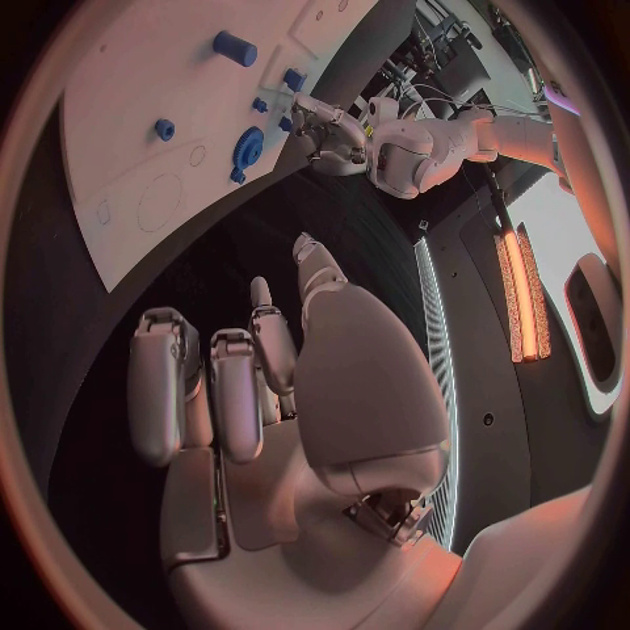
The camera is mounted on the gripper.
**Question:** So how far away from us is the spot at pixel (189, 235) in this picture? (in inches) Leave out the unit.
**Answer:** 10.6

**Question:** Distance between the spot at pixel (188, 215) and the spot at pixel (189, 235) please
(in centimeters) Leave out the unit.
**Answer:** 7.0

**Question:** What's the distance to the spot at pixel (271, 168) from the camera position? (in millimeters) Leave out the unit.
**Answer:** 374

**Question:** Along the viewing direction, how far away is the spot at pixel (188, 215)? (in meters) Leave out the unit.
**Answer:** 0.211

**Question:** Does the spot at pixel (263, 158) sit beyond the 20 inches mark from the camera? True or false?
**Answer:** false

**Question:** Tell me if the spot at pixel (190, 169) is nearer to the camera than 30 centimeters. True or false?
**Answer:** true

